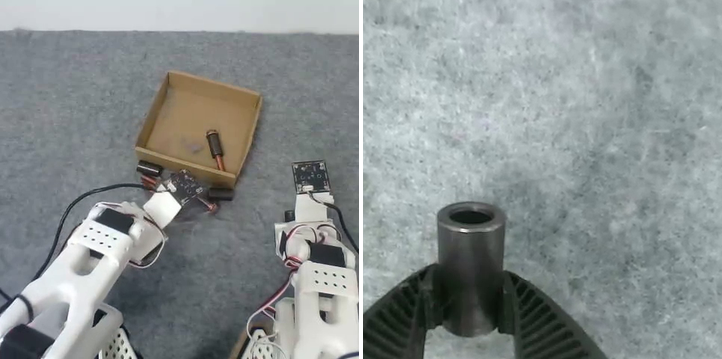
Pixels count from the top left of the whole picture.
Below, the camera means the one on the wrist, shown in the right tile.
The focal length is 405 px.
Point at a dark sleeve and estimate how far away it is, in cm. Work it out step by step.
Position in the image: (469, 255)
Edges: (471, 201), (471, 336)
Size in pixels = 336 - 201 = 135 px
True size ≈ 4.1 cm
Distance = focal length · true size / size in pixels = 405 · 4.1 / 135 = 12.3 cm
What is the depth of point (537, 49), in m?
0.150
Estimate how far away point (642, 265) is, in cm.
14.9
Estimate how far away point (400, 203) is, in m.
0.143
